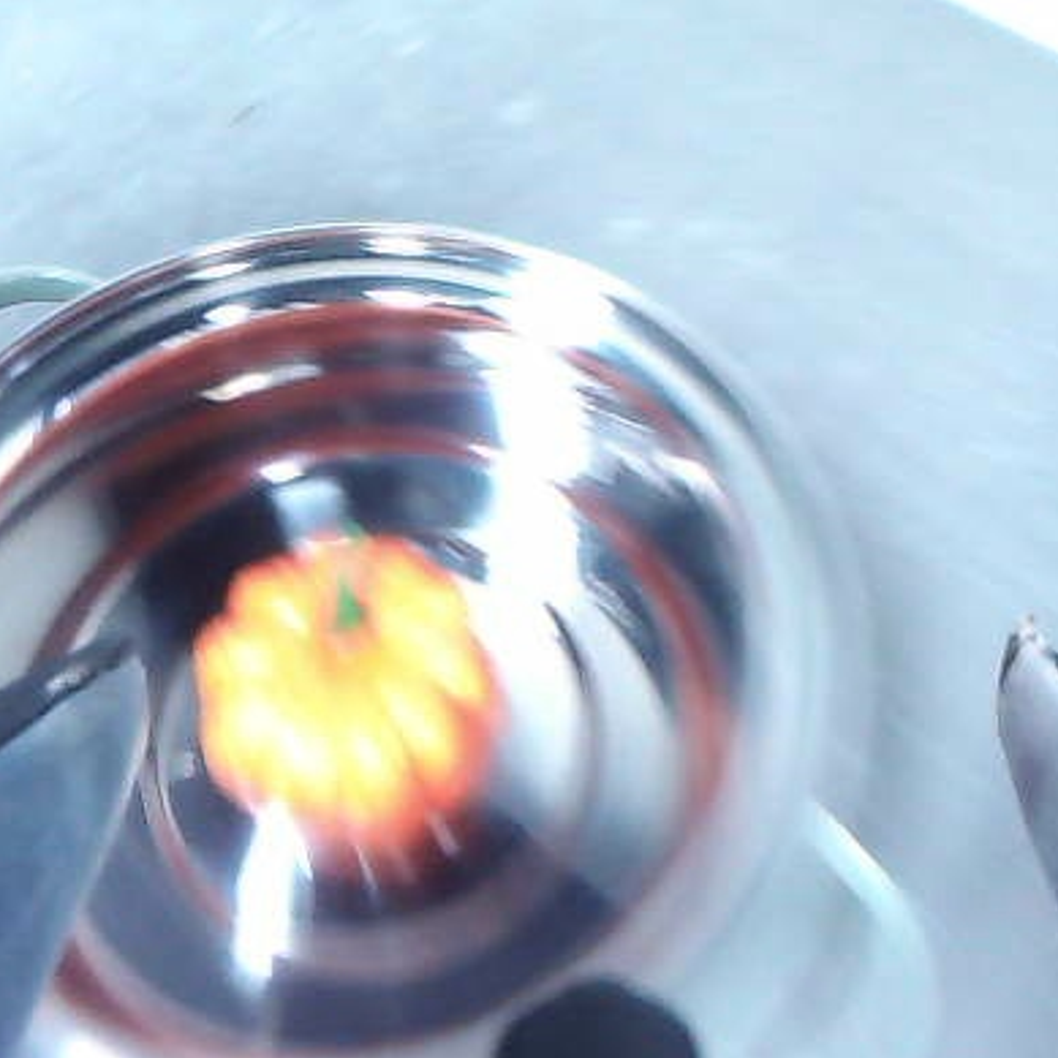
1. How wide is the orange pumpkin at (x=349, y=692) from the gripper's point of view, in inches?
3.2 inches
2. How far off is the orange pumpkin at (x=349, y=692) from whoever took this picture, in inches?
12.1 inches
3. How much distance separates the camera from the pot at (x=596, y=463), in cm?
35.6 centimetres
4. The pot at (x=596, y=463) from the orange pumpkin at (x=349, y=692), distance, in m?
0.097 metres
